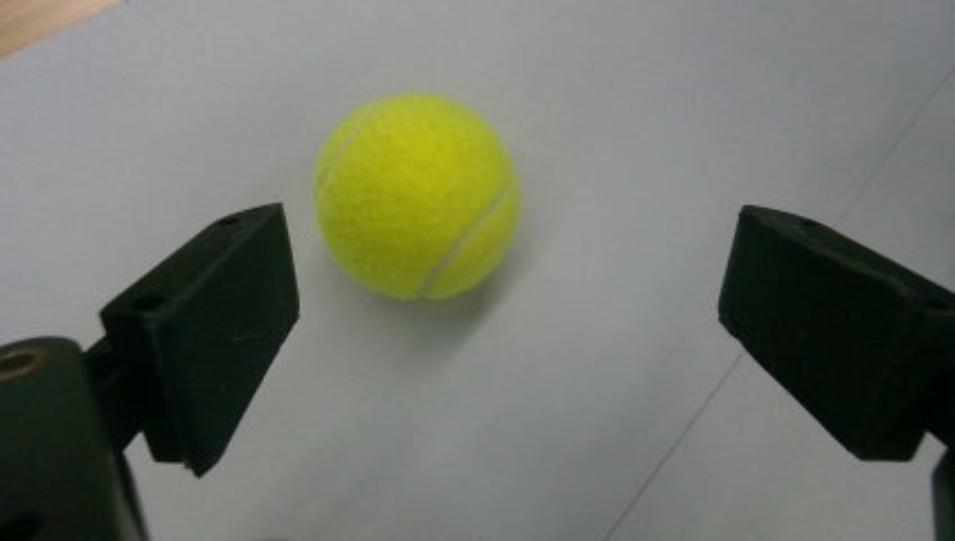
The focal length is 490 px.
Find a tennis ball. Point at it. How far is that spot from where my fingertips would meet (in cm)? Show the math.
Where the fingertips would meet: at (499, 249), depth ≈ 10.8 cm
Tennis ball: at (415, 179), depth ≈ 13.2 cm
Ahead = object depth − fingertip depth = 13.2 − 10.8 = 2.4 cm
Right of the fingertips ≈ -2.1 cm
Down from the fingertips ≈ -2.0 cm
Distance = √(ahead² + right² + down²) = √(2.4² + (-2.1)² + (-2.0)²) = 3.8 cm
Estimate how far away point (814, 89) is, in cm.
24.7
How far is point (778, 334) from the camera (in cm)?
8.1
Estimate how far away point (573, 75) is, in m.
0.231
